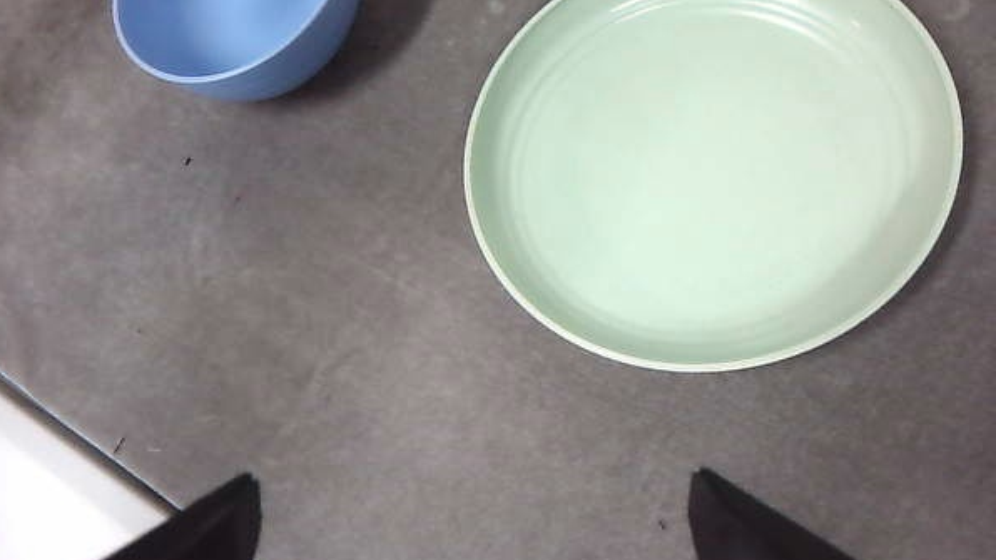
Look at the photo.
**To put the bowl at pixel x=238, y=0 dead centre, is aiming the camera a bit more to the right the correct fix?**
no

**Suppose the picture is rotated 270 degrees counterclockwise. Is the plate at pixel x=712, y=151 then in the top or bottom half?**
bottom

